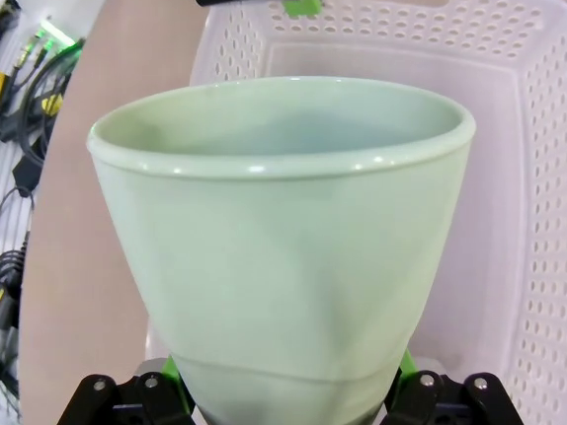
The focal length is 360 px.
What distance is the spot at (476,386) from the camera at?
0.089 metres.
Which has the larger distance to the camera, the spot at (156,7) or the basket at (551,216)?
The spot at (156,7).
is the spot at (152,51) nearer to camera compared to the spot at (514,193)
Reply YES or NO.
NO.
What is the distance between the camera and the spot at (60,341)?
0.245 metres.
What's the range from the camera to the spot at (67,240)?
0.261 metres.
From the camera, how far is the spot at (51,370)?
0.242 metres.
